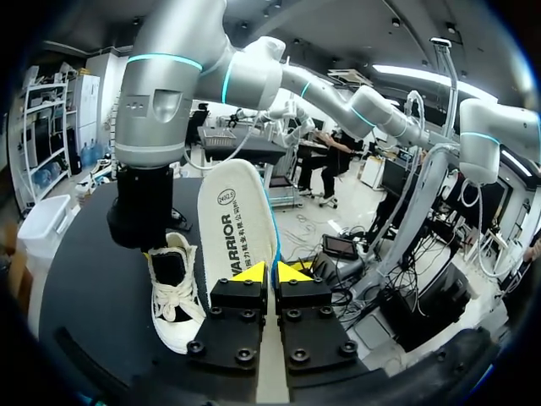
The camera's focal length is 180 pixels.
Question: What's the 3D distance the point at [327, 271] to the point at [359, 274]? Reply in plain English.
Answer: The actual distance between the point at [327, 271] and the point at [359, 274] is close to 29 centimetres.

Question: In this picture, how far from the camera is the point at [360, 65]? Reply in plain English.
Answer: The distance from the camera to the point at [360, 65] is 342 centimetres.

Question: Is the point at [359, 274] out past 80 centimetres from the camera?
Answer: Yes.

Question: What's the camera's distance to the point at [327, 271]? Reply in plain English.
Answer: From the viewpoint of this photo, the point at [327, 271] is 107 centimetres away.

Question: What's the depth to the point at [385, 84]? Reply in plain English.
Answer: The distance between the lens and the point at [385, 84] is 350 centimetres.

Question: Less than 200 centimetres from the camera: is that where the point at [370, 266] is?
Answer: Yes.

